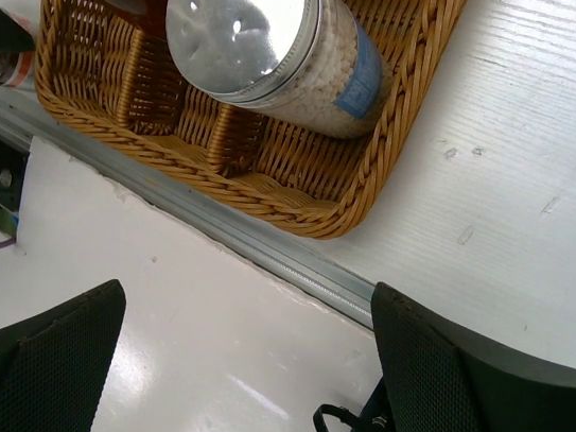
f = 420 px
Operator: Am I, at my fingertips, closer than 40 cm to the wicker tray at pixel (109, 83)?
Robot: Yes.
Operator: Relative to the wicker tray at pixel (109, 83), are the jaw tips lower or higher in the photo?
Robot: Lower.
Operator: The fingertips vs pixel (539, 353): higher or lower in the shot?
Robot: Higher.
